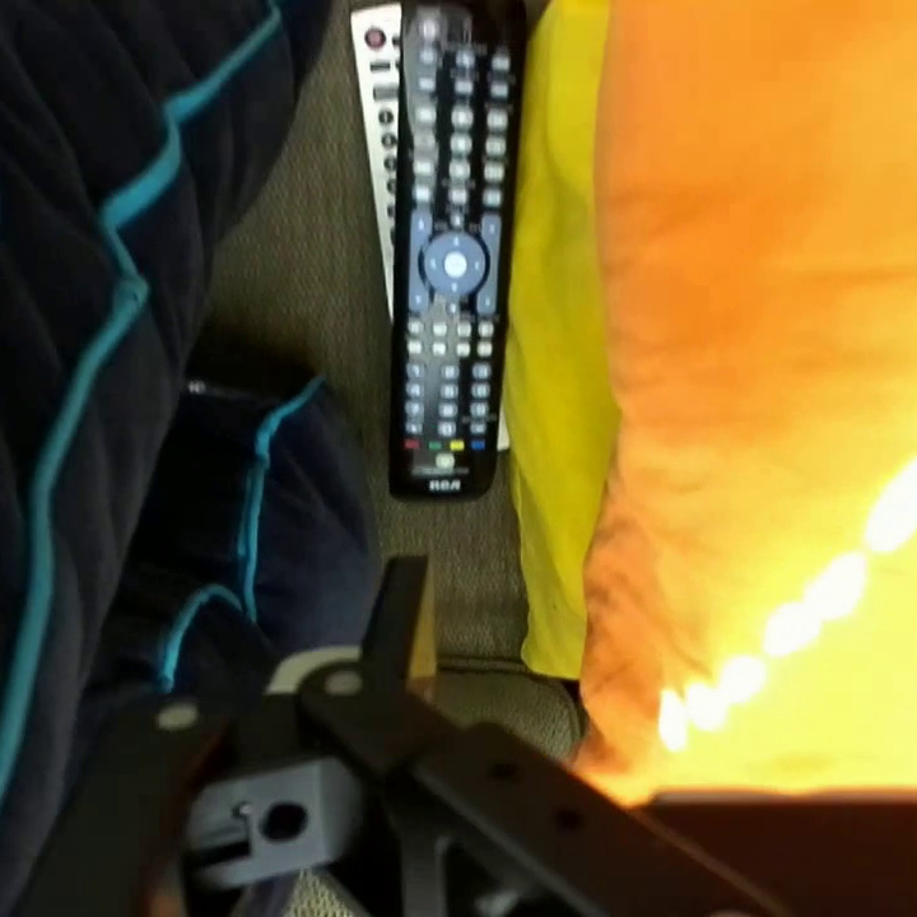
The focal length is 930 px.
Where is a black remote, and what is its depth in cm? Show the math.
Pixel: (462, 36)
Edges: (394, 247), (508, 251)
Size in the image = sqrt((508 - 394)^2 + (251 - 247)^2) = 114 px
Actual size: about 4.7 cm
Distance from the camera = focal length * actual size / size in the image = 930 * 4.7 / 114 = 38.3 cm
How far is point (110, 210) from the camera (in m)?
0.233
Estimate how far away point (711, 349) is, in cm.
24.4
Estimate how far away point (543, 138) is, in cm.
36.2
